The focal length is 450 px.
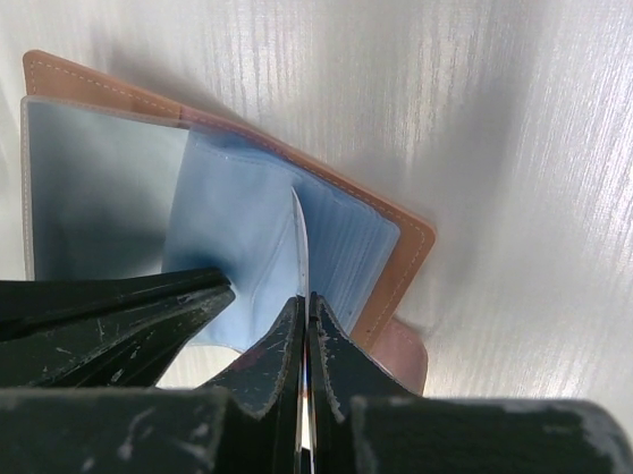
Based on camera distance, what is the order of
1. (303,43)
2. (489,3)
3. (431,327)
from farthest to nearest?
1. (431,327)
2. (303,43)
3. (489,3)

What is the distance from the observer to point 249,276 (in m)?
0.174

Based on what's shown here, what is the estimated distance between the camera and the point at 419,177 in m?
0.140

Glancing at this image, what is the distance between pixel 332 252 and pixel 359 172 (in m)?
0.029

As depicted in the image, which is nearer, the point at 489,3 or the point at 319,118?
the point at 489,3

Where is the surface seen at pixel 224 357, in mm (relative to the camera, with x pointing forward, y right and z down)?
(220, -46, 60)

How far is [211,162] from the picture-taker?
0.161m

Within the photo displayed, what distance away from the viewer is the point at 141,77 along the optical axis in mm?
171

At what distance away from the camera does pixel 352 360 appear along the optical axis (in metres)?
0.090

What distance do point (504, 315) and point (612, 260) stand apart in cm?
3.6

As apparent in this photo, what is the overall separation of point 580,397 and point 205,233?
14.5cm

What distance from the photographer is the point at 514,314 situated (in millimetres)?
144

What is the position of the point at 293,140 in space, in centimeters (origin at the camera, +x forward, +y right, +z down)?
(15.4, -0.8, -3.3)

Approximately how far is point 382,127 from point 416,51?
24mm

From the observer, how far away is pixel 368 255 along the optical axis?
0.154 m

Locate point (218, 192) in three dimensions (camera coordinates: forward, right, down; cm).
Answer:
(16.4, -3.6, -1.6)

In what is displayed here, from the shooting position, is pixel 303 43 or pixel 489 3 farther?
pixel 303 43

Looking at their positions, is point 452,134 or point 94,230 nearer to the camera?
point 452,134

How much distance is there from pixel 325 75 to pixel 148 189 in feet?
0.268

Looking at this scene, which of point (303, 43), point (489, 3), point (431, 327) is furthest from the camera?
point (431, 327)

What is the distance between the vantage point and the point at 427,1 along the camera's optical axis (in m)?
0.120

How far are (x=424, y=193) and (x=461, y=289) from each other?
36 millimetres

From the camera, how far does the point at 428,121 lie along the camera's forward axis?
0.434ft
